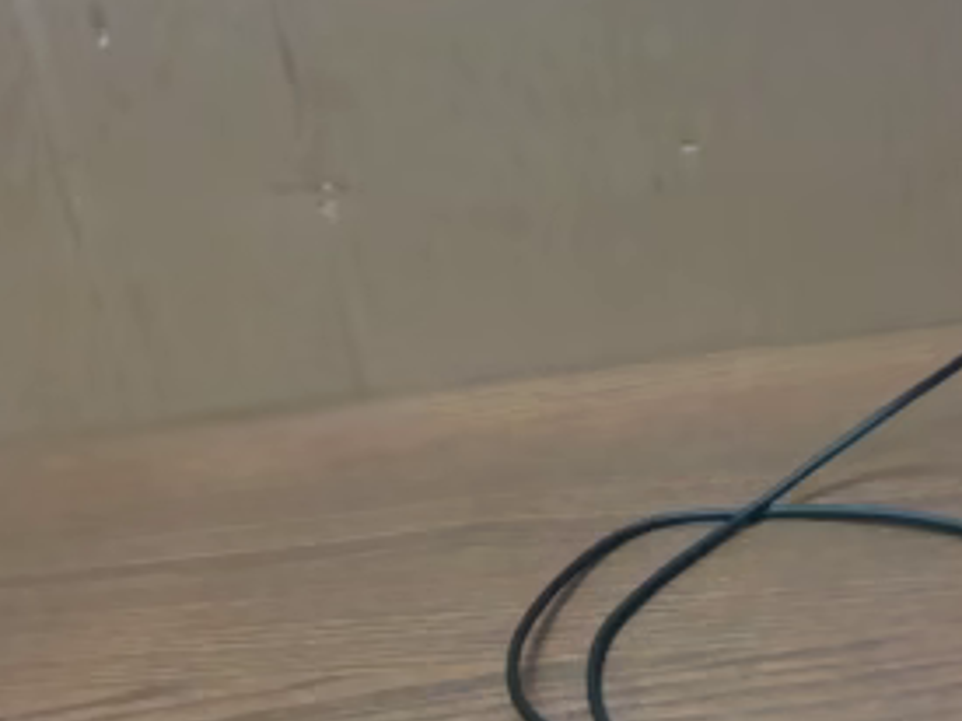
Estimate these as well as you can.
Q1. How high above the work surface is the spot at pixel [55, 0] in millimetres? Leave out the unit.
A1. 245

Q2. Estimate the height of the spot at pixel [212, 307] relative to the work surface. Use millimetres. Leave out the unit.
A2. 67

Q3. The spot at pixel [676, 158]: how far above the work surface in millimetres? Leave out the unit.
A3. 108

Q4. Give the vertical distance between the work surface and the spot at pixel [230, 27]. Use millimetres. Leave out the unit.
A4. 214

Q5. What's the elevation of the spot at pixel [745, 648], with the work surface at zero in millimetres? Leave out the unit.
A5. 0

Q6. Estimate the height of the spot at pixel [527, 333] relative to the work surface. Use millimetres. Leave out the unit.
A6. 25

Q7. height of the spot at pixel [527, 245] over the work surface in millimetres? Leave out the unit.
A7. 74

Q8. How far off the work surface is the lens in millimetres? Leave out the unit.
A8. 257

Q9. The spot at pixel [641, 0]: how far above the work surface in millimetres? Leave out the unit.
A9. 187

